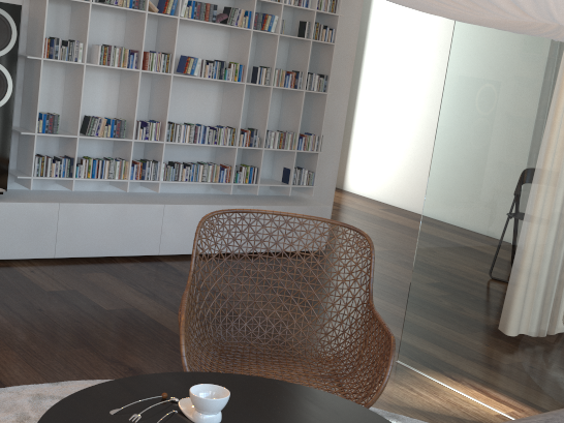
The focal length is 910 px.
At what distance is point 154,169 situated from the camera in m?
5.50

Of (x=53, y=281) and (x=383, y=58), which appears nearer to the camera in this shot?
(x=53, y=281)

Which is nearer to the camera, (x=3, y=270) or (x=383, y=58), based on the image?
(x=3, y=270)

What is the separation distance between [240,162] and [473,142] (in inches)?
100

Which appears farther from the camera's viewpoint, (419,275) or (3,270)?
(3,270)

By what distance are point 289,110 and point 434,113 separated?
8.84 feet

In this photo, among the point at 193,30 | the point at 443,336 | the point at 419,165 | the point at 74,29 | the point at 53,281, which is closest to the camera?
the point at 443,336

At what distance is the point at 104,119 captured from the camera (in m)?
5.24

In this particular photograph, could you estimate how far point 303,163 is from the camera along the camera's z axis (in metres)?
6.33

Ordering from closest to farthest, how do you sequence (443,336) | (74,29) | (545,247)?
(545,247), (443,336), (74,29)

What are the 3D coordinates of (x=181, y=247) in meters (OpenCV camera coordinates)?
(-0.60, 0.22, 5.56)

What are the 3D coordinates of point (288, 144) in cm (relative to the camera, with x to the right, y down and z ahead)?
(5, -44, 605)

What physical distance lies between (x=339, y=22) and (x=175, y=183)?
1.63 meters

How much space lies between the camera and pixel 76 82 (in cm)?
516

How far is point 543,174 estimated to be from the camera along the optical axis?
351 centimetres

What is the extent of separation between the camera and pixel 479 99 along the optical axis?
3.78 metres

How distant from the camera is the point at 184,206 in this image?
5505mm

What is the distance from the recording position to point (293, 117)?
20.0 feet

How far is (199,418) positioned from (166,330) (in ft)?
7.08

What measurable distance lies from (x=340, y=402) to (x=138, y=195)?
3501mm

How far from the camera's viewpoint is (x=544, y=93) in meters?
3.51

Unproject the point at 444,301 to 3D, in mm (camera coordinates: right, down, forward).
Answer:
(707, 391, 3922)

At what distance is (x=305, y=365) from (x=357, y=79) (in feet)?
20.5
